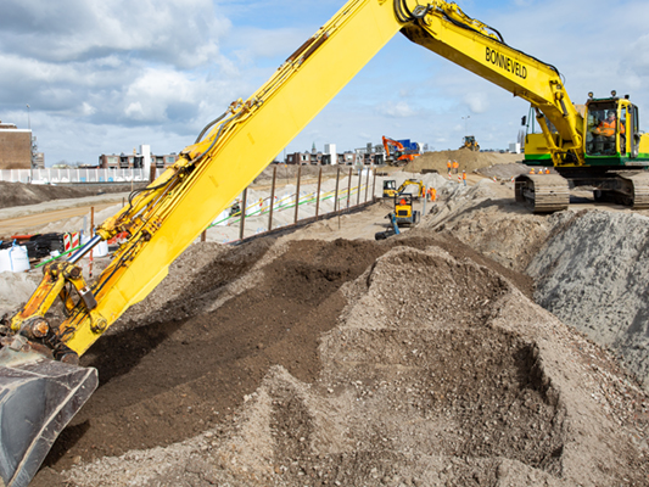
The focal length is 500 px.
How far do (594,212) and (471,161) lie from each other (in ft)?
121

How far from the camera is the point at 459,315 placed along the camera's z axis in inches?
267

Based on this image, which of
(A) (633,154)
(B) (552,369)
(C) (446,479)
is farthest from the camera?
(A) (633,154)

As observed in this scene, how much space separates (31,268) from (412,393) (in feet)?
35.5

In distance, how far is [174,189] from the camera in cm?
450

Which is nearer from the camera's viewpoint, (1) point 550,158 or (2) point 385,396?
(2) point 385,396

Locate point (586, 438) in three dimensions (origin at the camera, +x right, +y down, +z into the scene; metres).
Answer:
(2.15, 1.60, 4.12)

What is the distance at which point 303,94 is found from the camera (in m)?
5.23

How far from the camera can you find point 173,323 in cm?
740

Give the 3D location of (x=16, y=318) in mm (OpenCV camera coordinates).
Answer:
(-2272, 552, 3731)

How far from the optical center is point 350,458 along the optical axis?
408 cm

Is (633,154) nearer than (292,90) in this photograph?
No

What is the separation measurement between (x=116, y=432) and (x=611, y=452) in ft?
13.5

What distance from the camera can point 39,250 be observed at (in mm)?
13131

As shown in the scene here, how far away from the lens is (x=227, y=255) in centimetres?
1093

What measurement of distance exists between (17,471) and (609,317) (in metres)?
6.51

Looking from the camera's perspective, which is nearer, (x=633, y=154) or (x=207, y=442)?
(x=207, y=442)

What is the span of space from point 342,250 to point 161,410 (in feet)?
19.4

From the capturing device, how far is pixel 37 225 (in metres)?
20.5

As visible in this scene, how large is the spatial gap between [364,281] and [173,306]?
3.33 m

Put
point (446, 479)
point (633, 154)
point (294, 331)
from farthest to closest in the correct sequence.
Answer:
1. point (633, 154)
2. point (294, 331)
3. point (446, 479)

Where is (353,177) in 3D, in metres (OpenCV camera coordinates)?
(1.96, -4.45, 33.77)

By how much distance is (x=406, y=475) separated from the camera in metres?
3.81
